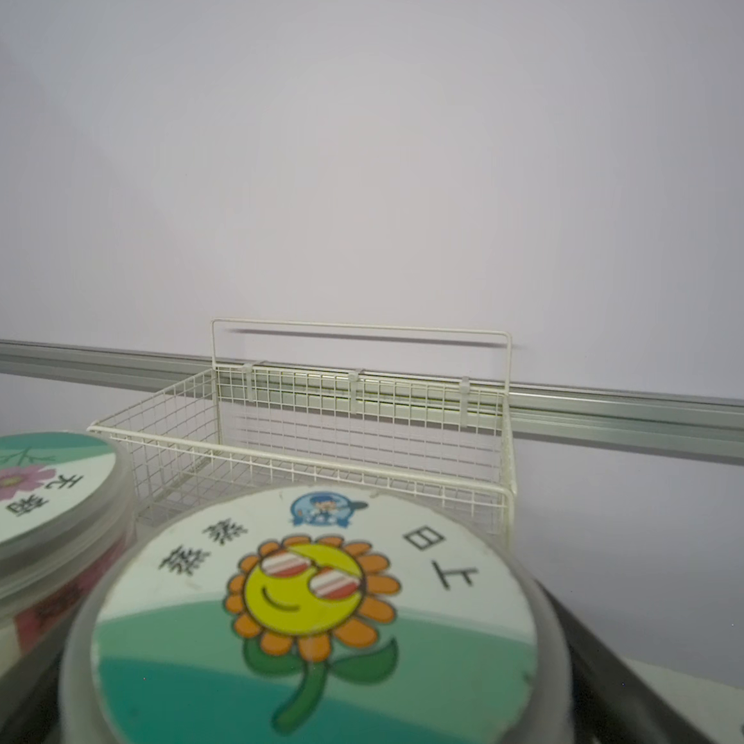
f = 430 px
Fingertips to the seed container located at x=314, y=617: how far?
1.1 in

